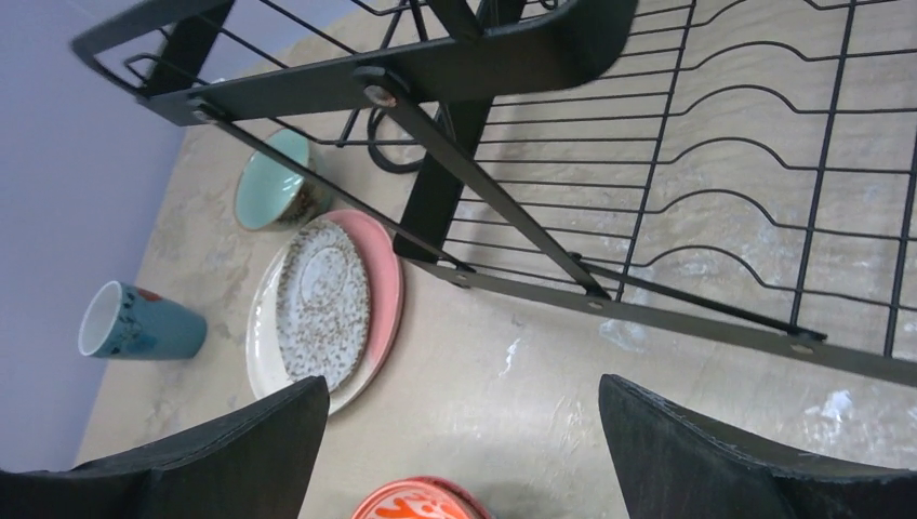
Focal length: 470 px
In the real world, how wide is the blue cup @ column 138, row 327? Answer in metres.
0.076 metres
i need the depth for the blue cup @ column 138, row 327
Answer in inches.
19.6 inches
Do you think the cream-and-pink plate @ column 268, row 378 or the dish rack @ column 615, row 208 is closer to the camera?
the dish rack
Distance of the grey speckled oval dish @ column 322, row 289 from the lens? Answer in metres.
0.454 metres
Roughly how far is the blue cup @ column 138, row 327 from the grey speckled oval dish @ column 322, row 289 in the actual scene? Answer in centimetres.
22.1 centimetres
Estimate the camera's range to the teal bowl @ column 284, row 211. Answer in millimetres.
451 millimetres
